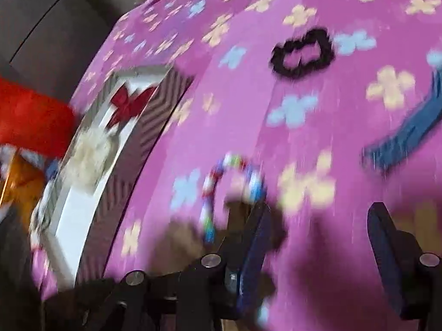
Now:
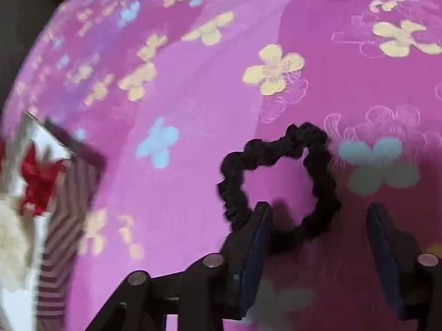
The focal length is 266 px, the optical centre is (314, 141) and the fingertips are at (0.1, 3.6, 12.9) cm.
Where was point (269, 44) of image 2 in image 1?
[296, 5]
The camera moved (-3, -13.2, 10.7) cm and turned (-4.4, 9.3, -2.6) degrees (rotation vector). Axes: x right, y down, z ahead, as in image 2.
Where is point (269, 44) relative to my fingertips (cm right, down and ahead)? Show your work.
Match in image 1: (296, 5)
Lens distortion: too large to triangulate
Depth by eye ≈ 18.7 cm
Right of the camera ≈ -3.4 cm
Down from the camera ≈ -7.2 cm
Offset = (right, down, depth) − fingertips = (-3.4, -7.2, 18.7) − (0.1, 3.6, 12.9) = (-3.5, -10.8, 5.8) cm
Would closing now pinch that exact spot? no
